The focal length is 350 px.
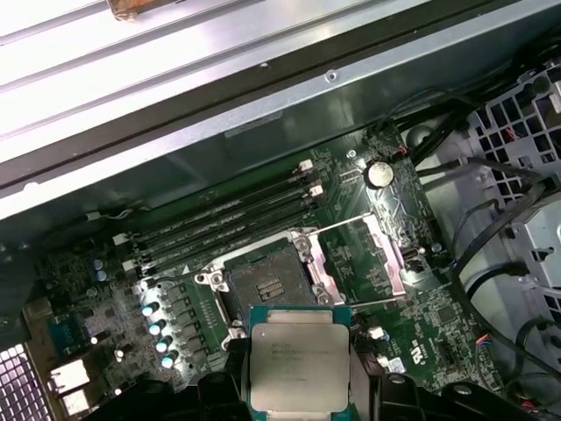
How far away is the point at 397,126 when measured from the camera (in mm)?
282

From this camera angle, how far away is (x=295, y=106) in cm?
13.1

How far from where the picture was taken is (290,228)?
27.2 centimetres

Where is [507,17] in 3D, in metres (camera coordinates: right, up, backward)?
(0.086, 0.074, -0.130)

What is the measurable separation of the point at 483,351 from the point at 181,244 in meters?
0.254

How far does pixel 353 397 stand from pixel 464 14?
0.154 meters

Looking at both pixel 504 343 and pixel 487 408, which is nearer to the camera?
pixel 487 408

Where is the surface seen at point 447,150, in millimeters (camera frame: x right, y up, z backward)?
(146, 55, -298)

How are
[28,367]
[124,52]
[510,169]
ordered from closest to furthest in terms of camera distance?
[28,367]
[510,169]
[124,52]

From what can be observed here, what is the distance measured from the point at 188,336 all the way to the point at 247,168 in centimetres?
13.6

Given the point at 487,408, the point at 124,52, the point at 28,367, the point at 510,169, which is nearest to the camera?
the point at 487,408

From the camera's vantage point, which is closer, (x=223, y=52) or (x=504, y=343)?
(x=504, y=343)

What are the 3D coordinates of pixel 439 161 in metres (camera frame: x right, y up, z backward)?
(0.138, 0.045, -0.298)

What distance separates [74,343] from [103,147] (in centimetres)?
20.4

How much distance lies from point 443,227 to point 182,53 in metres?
0.268

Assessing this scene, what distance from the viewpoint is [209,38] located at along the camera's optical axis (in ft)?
0.991

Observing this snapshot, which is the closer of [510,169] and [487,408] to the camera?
[487,408]

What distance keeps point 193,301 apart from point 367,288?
0.448ft

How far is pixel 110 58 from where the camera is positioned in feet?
0.978

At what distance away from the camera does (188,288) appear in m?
0.269

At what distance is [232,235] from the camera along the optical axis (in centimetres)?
27.1

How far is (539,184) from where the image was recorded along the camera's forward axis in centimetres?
21.4

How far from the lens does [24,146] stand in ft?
0.958
